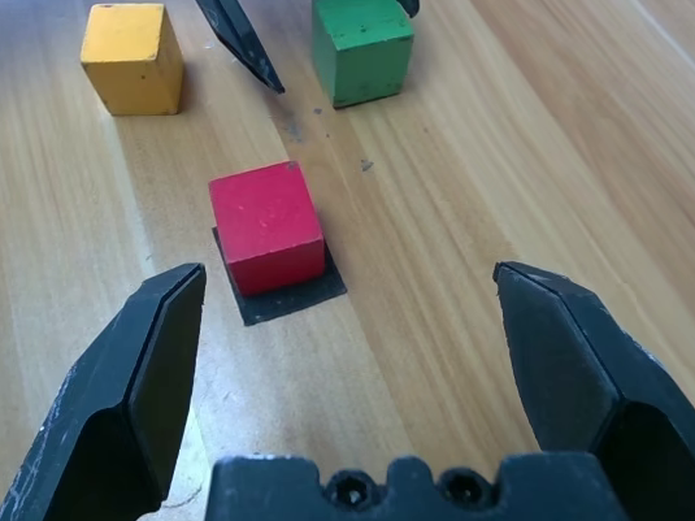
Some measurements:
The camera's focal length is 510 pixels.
Jaw opening for the red block at (270,235)?
Answer: approximately 4.1cm
What's the distance from my viewpoint to the green block at (363,34)?
Answer: approximately 25.2cm
